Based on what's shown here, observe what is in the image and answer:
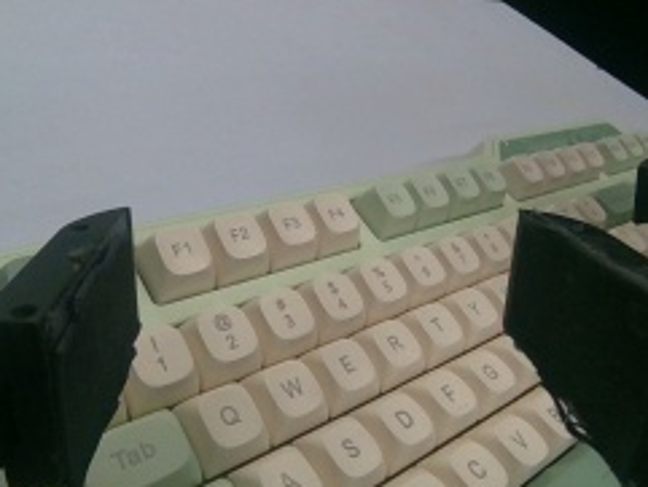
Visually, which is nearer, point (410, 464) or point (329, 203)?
point (410, 464)

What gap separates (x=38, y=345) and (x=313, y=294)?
0.347ft

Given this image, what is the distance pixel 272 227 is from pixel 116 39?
0.186 metres

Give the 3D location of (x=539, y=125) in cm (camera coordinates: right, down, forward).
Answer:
(14.4, -8.1, 41.2)

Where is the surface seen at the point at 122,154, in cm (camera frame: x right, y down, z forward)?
(-8.3, -3.6, 23.2)

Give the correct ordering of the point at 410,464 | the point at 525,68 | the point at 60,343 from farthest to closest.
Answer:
the point at 525,68 → the point at 410,464 → the point at 60,343

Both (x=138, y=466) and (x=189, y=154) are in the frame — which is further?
(x=189, y=154)

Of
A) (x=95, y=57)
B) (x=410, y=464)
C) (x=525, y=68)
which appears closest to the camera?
(x=410, y=464)

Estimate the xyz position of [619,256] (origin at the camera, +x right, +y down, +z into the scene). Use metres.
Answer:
(0.043, 0.002, 0.090)

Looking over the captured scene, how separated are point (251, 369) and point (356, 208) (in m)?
0.084

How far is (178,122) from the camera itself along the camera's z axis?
263 millimetres

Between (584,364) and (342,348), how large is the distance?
7.7 centimetres

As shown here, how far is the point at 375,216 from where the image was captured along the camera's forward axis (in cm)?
20.5

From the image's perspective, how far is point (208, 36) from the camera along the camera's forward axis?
33.4 cm

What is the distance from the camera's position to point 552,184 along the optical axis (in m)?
0.271

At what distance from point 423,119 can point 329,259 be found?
19.4cm

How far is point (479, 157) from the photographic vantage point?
0.915ft

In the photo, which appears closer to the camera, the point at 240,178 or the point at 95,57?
the point at 240,178

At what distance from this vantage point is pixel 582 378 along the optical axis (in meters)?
0.091

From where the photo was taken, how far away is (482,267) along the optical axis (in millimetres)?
211

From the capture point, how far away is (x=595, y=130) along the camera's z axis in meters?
0.347

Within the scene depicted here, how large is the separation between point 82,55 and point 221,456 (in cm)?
22.4

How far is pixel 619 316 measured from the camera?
84mm
